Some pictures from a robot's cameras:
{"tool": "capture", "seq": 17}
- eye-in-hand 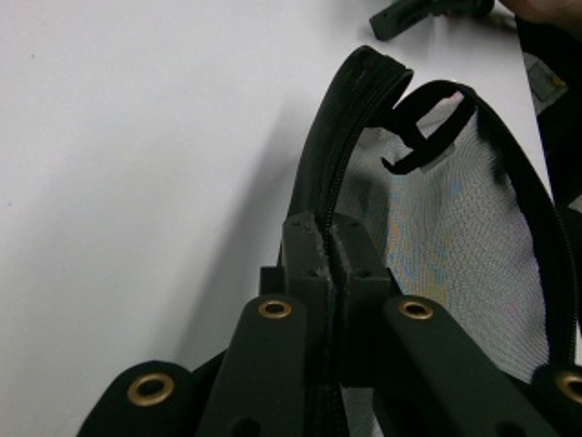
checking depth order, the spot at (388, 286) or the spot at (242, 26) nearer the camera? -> spot at (388, 286)
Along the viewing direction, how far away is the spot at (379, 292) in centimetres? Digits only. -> 8
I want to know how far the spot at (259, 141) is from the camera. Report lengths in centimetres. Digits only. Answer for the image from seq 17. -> 23
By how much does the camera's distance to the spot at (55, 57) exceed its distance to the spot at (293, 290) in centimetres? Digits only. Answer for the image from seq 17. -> 14
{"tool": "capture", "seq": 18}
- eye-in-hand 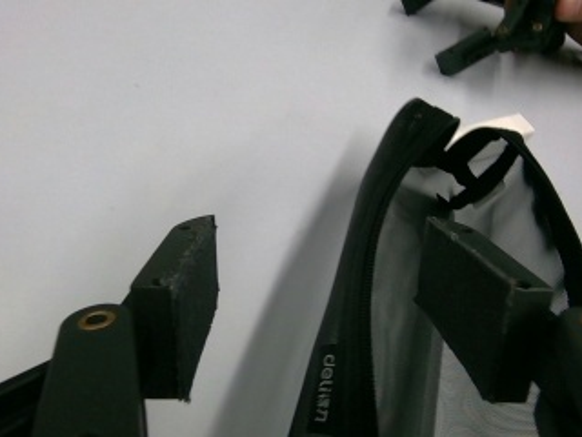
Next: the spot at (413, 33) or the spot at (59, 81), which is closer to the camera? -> spot at (59, 81)
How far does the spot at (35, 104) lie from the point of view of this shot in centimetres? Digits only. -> 23
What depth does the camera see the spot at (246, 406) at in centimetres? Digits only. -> 17
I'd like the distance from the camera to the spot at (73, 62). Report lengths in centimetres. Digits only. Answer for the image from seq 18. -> 26
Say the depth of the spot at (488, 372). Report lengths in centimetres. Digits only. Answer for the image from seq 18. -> 8
